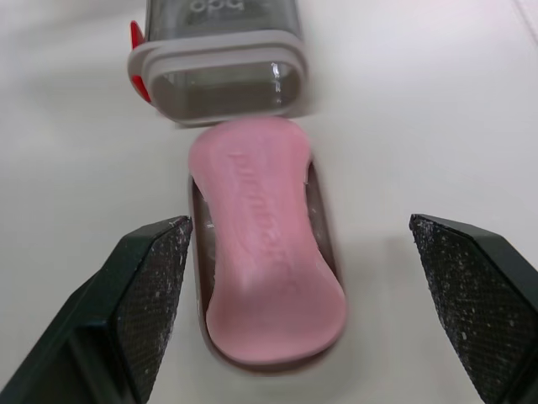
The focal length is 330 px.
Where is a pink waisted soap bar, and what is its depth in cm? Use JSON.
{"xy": [277, 309], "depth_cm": 9.3}
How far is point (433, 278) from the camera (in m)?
0.088
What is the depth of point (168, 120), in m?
0.143
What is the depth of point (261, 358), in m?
0.089
